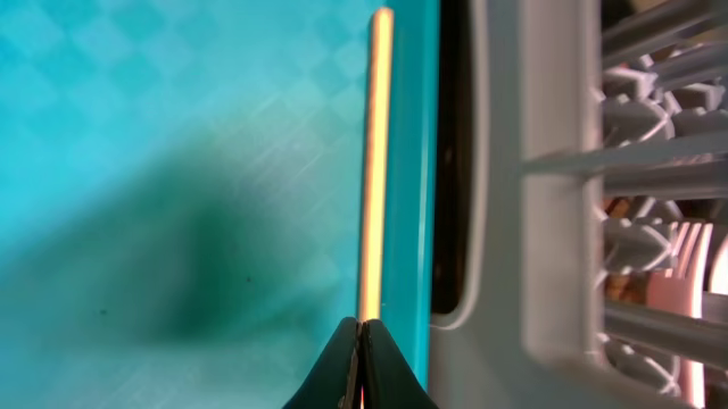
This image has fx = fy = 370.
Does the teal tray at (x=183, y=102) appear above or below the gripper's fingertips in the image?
above
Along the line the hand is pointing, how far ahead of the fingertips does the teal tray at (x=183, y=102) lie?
0.052 meters
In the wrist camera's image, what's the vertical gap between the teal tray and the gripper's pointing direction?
0.051 meters up
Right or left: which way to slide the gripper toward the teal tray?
left
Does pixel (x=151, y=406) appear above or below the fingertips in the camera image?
below
